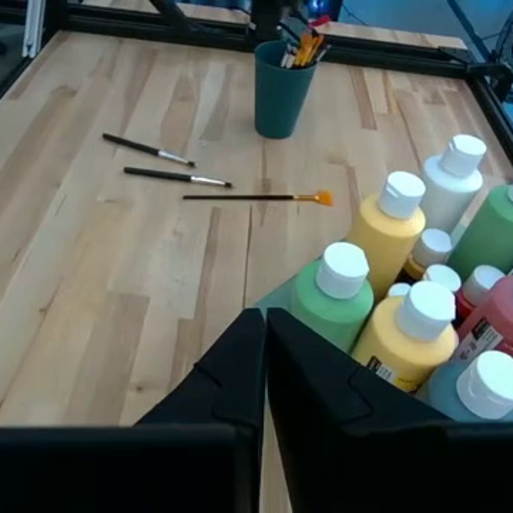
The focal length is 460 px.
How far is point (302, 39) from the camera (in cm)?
55.6
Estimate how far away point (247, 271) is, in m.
0.470
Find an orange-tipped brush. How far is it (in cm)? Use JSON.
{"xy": [322, 197], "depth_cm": 55.8}
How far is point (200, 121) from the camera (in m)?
0.644
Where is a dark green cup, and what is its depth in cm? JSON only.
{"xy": [281, 84], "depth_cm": 56.2}
